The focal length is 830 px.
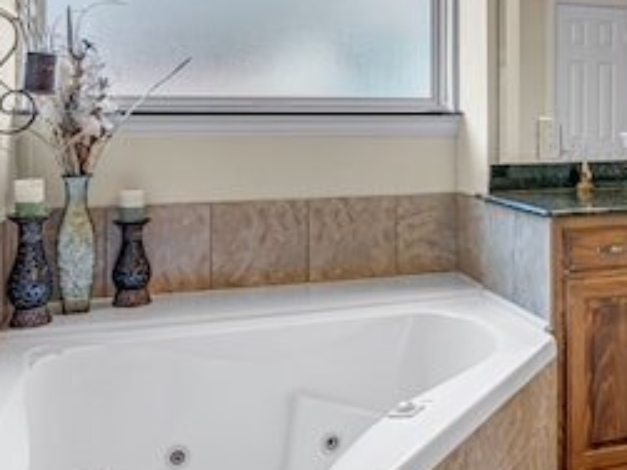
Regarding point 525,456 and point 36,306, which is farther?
point 36,306

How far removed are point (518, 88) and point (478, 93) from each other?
14 cm

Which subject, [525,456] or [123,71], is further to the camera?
[123,71]

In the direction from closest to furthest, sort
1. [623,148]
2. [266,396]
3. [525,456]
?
[525,456] → [266,396] → [623,148]

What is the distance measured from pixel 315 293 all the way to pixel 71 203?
0.74m

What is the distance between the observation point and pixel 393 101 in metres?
2.85

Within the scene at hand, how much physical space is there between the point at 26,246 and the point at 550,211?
1.40m

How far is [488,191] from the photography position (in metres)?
2.69

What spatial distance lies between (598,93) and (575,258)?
2.67 feet

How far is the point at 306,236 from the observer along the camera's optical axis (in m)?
2.76

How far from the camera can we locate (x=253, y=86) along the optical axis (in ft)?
9.07

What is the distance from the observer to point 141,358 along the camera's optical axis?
2.28 meters

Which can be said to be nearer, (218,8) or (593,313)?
(593,313)

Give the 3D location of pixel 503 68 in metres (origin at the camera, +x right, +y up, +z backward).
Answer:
(0.63, 0.55, -2.65)

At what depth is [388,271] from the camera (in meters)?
2.84

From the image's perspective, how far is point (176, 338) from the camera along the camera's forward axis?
2321mm

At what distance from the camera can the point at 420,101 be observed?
9.43 ft

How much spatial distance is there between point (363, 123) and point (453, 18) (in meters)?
0.51

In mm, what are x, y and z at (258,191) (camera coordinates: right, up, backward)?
(-161, 145, -2719)

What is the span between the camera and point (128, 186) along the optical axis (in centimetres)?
265

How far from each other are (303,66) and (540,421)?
1.39 m

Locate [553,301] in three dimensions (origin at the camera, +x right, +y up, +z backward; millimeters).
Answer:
(656, -185, -2228)

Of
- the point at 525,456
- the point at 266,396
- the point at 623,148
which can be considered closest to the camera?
the point at 525,456
